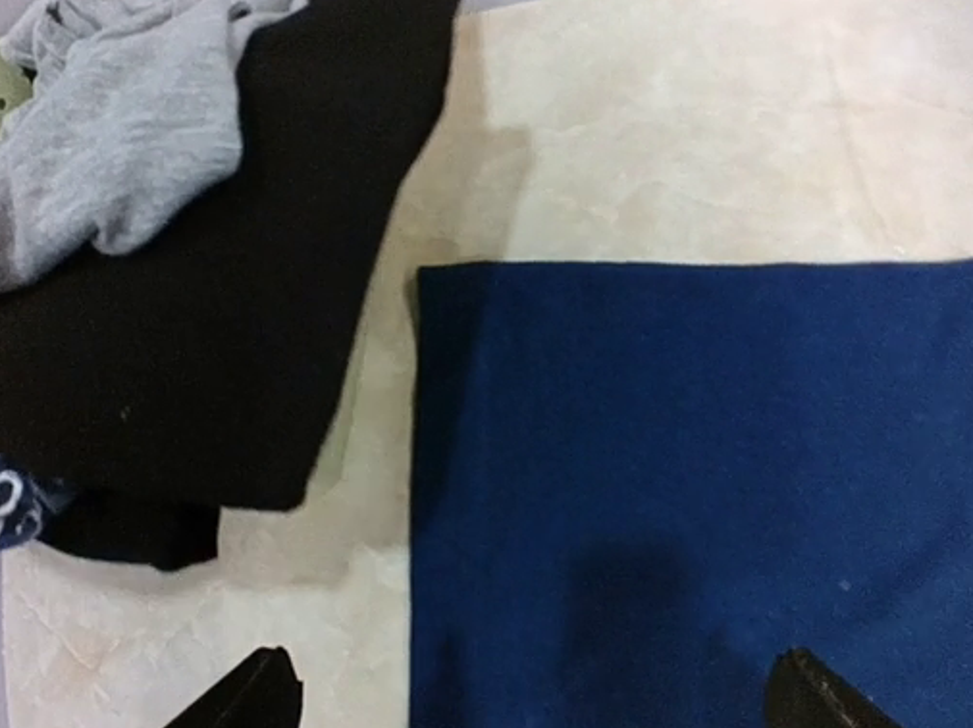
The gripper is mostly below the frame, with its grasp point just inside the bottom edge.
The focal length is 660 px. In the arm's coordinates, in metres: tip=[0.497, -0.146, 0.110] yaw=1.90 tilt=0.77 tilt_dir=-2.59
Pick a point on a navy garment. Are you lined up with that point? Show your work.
Navy garment: at (690, 474)
Spot straight below the gripper: (602, 628)
Error right in the image ≈ 0.028 m
Error up in the image ≈ 0.048 m
Image right, in the arm's axes = (cos(yaw), sin(yaw)) = (cos(1.90), sin(1.90)) = (-0.323, 0.946)
Image up, in the arm's axes = (-sin(yaw), cos(yaw)) = (-0.946, -0.323)
Move = error right * image right + error up * image up = 0.028 * (-0.323, 0.946) + 0.048 * (-0.946, -0.323) = (-0.054, 0.011) m
New position = tip + move = (0.497, -0.146) + (-0.054, 0.011) = (0.443, -0.135) m
Distance to move = sqrt((-0.054)^2 + 0.011^2) = 0.055 m
Lined up (within 0.02 m)? 0.055 >= 0.02, so no
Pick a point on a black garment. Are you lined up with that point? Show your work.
Black garment: at (172, 374)
Spot straight below the gripper: (602, 628)
Error right in the image ≈ -0.067 m
Error up in the image ≈ 0.052 m
Image right, in the arm's axes = (cos(yaw), sin(yaw)) = (cos(1.90), sin(1.90)) = (-0.323, 0.946)
Image up, in the arm's axes = (-sin(yaw), cos(yaw)) = (-0.946, -0.323)
Move = error right * image right + error up * image up = -0.067 * (-0.323, 0.946) + 0.052 * (-0.946, -0.323) = (-0.028, -0.080) m
New position = tip + move = (0.497, -0.146) + (-0.028, -0.080) = (0.469, -0.226) m
Distance to move = sqrt((-0.028)^2 + (-0.080)^2) = 0.085 m
Lined up (within 0.02 m)? 0.085 >= 0.02, so no
